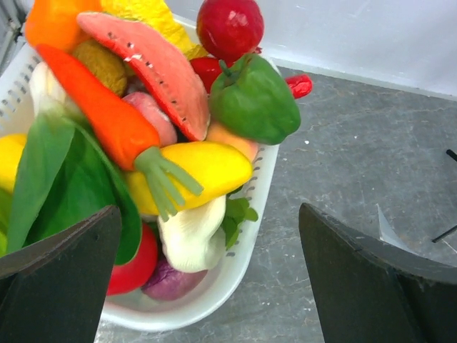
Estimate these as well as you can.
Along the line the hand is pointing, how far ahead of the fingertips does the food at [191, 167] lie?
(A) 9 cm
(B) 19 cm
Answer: (A) 9 cm
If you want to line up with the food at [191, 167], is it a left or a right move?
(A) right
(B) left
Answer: (B) left
